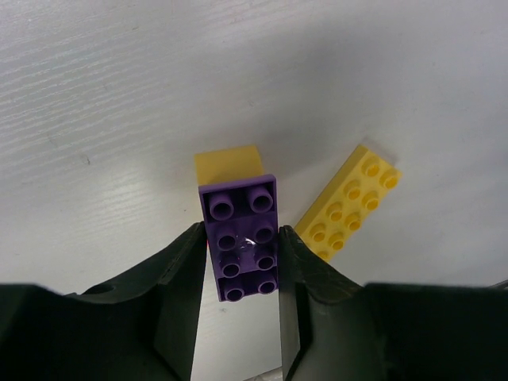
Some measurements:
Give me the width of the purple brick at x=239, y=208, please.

3.0 cm

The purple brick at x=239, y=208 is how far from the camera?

12.8 cm

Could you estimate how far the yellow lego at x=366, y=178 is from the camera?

17.2 cm

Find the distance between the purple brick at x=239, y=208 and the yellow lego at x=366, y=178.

8.3 cm

